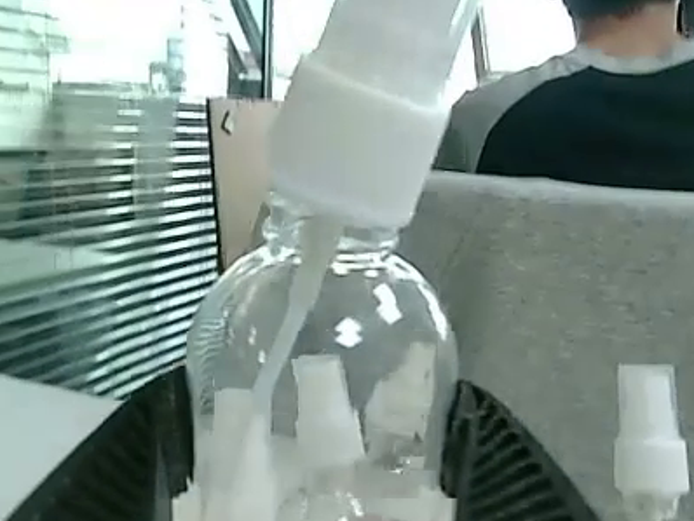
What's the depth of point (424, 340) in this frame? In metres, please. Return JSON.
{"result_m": 0.121}
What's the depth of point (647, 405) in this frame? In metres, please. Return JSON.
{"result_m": 0.249}
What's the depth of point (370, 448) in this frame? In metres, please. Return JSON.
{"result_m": 0.120}
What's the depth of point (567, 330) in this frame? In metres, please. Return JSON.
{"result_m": 0.435}
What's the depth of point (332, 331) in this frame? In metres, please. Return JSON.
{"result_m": 0.116}
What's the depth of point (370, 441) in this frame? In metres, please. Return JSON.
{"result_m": 0.120}
